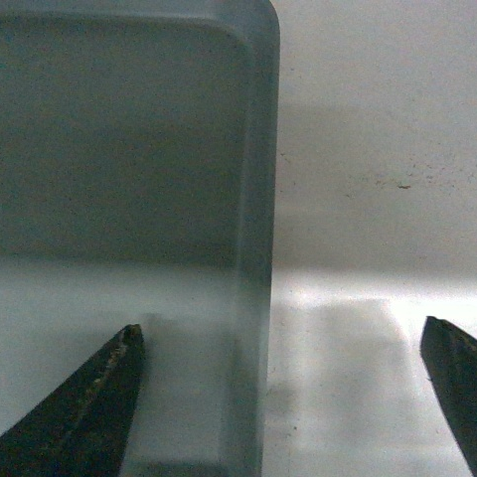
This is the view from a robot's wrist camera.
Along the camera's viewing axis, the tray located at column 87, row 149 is 136 millimetres out.
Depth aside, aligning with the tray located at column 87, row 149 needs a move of 64 millimetres left and 30 millimetres up.
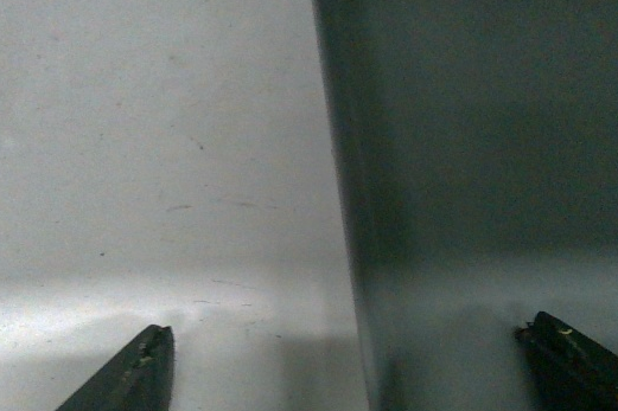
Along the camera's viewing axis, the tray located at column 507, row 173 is 127 millimetres out.
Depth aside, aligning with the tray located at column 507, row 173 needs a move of 47 millimetres right and 18 millimetres up.
